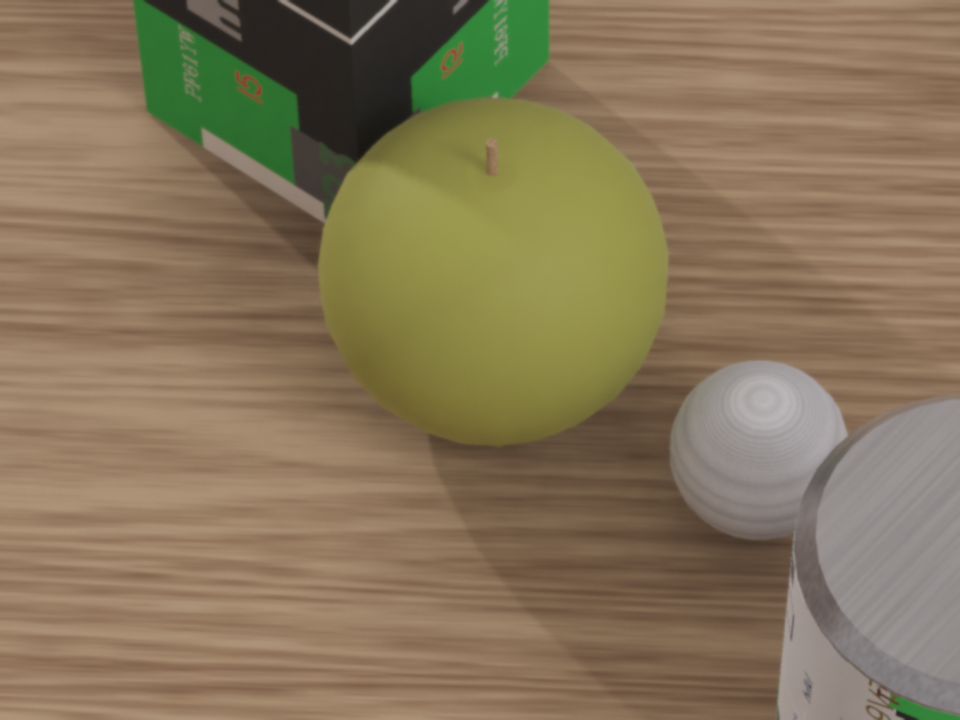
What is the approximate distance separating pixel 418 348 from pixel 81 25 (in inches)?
6.66

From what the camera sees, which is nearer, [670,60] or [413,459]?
[413,459]

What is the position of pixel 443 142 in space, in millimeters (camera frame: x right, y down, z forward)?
(-8, -48, 869)

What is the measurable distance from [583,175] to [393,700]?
0.401 feet

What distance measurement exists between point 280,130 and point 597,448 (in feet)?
0.349

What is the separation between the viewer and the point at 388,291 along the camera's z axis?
0.860 metres

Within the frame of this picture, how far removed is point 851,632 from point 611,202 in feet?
0.494

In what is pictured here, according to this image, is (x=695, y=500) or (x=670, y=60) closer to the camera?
(x=695, y=500)

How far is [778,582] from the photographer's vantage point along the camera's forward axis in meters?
0.885

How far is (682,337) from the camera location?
0.925 m

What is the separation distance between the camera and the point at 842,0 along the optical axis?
3.228ft

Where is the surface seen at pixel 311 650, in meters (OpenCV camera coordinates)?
(-0.037, 0.064, 0.876)

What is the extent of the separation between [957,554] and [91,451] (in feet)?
0.769

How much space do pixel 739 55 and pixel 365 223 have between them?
14.6cm

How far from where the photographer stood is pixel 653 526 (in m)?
0.894

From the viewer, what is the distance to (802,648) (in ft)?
2.527

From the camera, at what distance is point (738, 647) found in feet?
2.872

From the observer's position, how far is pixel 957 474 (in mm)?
769

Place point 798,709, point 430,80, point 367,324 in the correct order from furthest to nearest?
point 430,80 → point 367,324 → point 798,709

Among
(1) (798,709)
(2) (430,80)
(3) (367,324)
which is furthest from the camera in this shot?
(2) (430,80)

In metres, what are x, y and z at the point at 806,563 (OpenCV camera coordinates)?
(0.063, 0.039, 0.760)

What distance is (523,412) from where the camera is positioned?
869 mm
